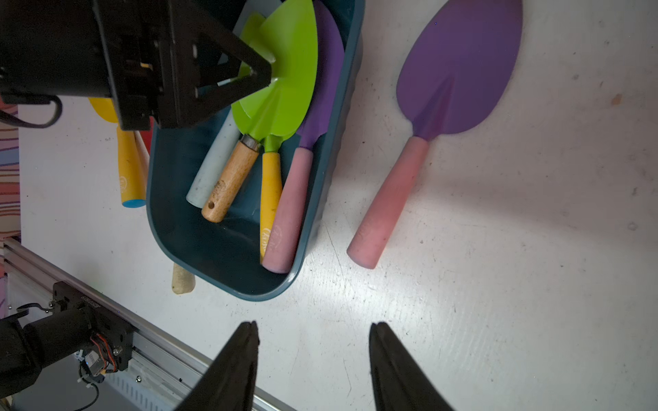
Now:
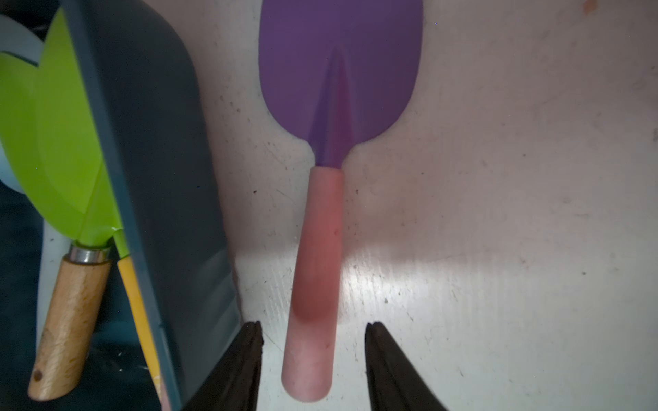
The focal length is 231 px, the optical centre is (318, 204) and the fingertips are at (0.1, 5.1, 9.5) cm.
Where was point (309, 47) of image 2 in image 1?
[436, 68]
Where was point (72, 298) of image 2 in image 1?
[239, 165]
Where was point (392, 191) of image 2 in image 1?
[453, 171]
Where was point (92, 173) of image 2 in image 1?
[261, 96]
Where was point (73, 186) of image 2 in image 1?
[249, 101]
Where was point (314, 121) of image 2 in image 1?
[422, 111]
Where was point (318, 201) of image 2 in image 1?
[409, 156]
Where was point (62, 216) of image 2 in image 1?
[238, 115]
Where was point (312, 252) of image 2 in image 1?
[394, 182]
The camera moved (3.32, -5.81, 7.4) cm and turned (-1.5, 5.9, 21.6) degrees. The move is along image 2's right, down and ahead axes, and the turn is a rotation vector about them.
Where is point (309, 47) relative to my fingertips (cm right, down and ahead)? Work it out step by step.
Same point in image 1: (436, 68)
Lens distortion: small, but non-square pixels can throw off triangulation
Depth by eye ≈ 10.8 cm
Right of the camera ≈ -0.4 cm
Down from the camera ≈ -6.9 cm
From the fingertips = (right, down, depth) - fingertips = (-0.4, -6.9, 10.8) - (0.1, 5.1, 9.5) = (-0.5, -12.0, 1.3) cm
Is that point where the fingertips would close? no
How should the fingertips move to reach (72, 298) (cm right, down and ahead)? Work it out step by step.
Same point in image 1: (239, 165)
Lens distortion: small
Corrected for the turn = (239, 165) rotated by (1.5, -5.9, -21.6) degrees = (201, 195)
Disparity in x = 201 - 72 = 129 px
Pixels from centre = 201 - 318 = -117 px
Depth = (focal length · move right - pixels from centre · move ahead) / disparity = (231 · 3.32 - (-117) · 7.4) / 129 = (766.92 - (-865.8)) / 129 = 1632.72 / 129 = 12.7 cm
Right of the camera ≈ -13.5 cm
Down from the camera ≈ 4.8 cm
From the fingertips = (right, down, depth) - fingertips = (-13.5, 4.8, 12.7) - (0.1, 5.1, 9.5) = (-13.6, -0.3, 3.2) cm
Is that point where the fingertips would close? no
